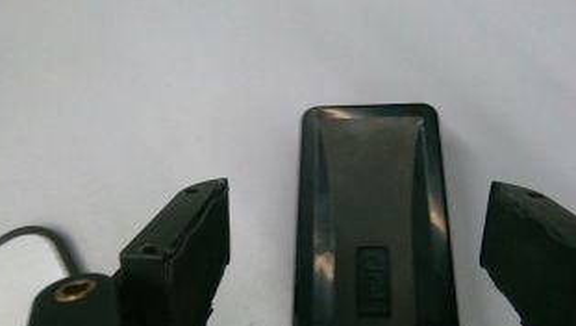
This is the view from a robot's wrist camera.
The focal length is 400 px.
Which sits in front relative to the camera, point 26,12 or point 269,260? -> point 269,260
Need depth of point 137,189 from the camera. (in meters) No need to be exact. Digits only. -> 0.18
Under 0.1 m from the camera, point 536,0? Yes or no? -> No
